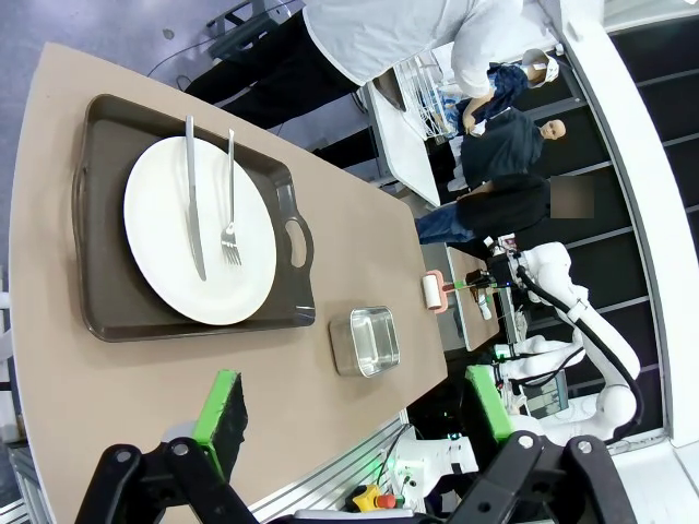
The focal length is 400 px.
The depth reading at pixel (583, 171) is 369 cm.
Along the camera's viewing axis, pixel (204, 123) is 56 cm out.
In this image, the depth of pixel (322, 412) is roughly 63 cm.
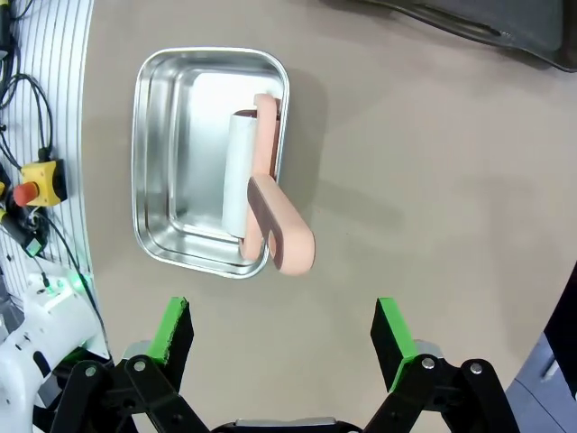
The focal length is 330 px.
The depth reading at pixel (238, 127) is 24 cm.
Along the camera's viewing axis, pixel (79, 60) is 43 cm out.
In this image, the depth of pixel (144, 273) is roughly 36 cm.
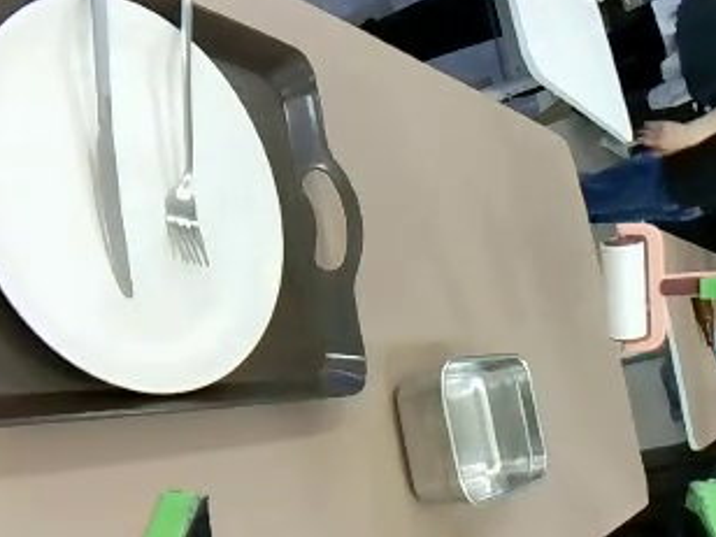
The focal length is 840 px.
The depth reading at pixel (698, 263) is 257 cm.
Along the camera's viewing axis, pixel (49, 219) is 45 cm out.
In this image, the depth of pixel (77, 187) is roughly 47 cm.
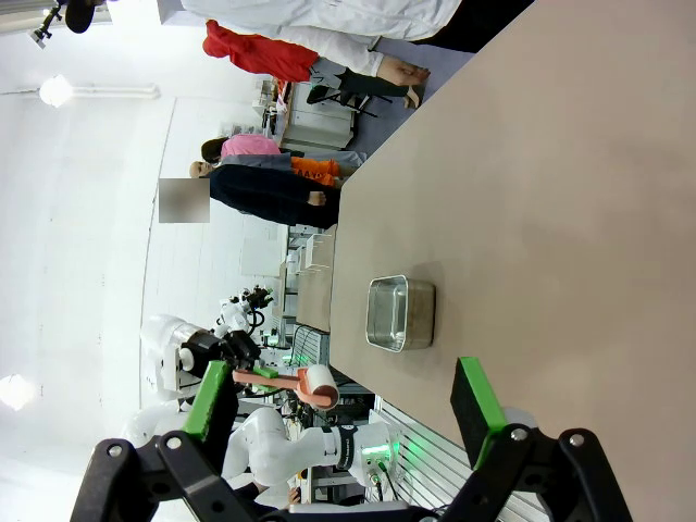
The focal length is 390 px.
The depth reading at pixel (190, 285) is 471 cm.
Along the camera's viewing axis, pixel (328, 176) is 342 cm out.
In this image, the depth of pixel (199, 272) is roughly 476 cm.
